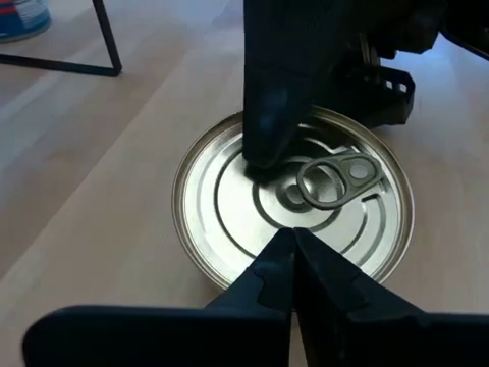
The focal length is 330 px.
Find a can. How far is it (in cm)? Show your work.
Pixel: (237, 202)
Edges: (174, 201), (411, 192)
Span in pixels = √((411 − 174)² + (201 − 192)²) = 237 px
True span ≈ 9.2 cm
Distance from the camera = focal length × true span ÷ span in pixels = 330 × 9.2 ÷ 237 = 12.8 cm
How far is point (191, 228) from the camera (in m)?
0.122
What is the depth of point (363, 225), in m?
0.124
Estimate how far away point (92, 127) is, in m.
0.194
